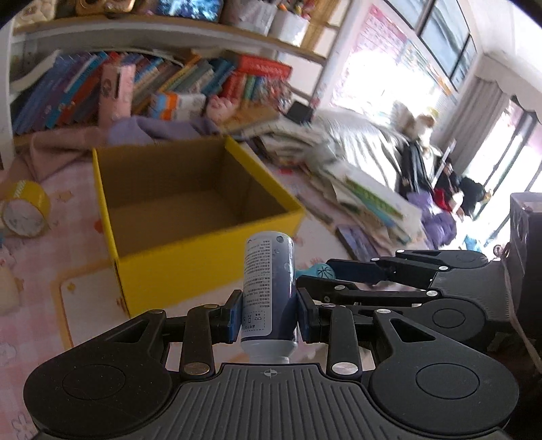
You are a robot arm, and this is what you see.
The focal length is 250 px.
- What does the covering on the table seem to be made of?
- It seems to be made of patterned fabric or a similar thin sheet.
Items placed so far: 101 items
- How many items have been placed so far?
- So far, 101 items have been placed.
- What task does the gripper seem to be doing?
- Moving a tube-like object near a box
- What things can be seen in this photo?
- There is a yellow open box, a blue and white tube-like object, a black gripper, a patterned cloth, a shelf of books, and some papers and clutter.
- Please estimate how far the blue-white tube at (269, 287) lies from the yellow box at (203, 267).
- 163 mm.
